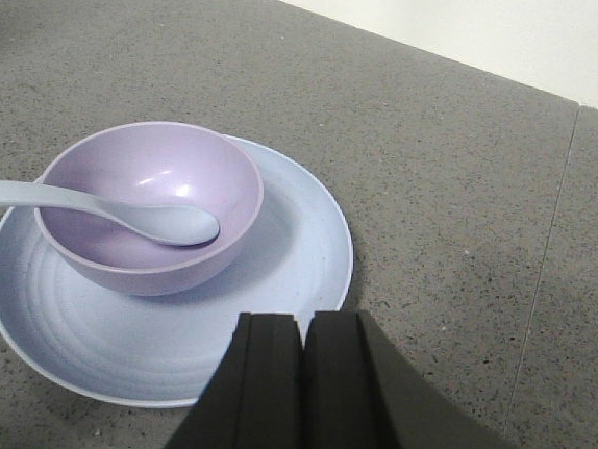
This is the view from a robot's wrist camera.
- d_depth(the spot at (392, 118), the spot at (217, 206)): 140 mm
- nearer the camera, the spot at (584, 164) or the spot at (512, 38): The spot at (584, 164)
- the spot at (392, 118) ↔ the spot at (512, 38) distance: 183 mm
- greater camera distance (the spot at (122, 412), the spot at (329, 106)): The spot at (329, 106)
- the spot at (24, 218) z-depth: 338 mm
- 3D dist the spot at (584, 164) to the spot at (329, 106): 249 mm
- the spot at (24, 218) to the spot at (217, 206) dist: 123 mm
